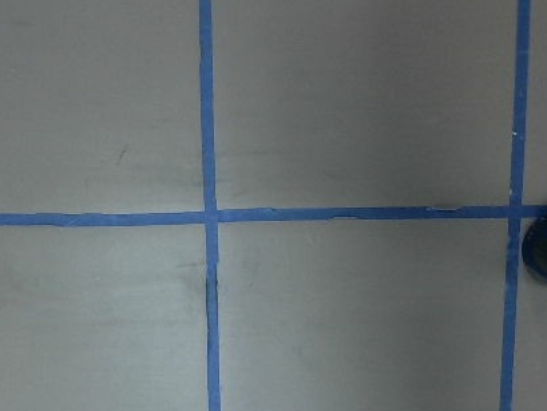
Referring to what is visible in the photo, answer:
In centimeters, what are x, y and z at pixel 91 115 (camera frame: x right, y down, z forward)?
(-14.5, -7.2, 48.8)

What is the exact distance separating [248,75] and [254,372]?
9.54 inches

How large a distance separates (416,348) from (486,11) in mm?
269

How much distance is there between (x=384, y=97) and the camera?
495mm

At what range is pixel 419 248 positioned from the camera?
50.7 cm

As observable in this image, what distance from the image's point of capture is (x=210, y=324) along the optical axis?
1.662ft

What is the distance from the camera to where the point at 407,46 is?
19.39 inches

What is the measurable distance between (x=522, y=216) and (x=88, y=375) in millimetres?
377

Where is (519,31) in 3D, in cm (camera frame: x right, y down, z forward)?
(18.6, -13.2, 49.4)

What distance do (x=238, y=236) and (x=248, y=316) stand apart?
6.7cm

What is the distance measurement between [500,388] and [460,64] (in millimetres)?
264

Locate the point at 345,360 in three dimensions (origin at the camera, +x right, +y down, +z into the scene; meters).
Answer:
(0.060, 0.129, 0.513)

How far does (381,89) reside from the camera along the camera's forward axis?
0.495 meters

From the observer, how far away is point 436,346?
0.515 meters

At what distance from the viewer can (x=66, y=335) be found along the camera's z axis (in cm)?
50.3

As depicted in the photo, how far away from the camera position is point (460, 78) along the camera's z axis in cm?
49.6

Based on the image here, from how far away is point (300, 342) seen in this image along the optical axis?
1.675 feet

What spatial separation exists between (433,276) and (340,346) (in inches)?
3.72
